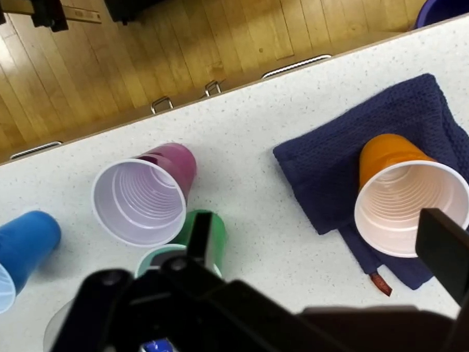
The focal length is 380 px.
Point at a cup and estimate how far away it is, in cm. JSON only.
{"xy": [408, 183], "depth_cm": 41.5}
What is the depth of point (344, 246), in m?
0.485
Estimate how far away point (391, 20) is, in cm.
116.3
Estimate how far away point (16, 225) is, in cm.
46.7
